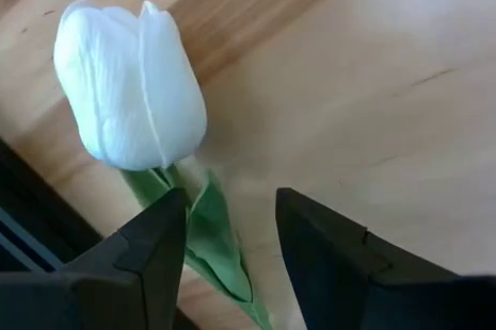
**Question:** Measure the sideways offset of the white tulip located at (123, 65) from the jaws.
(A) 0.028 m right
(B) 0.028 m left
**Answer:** B

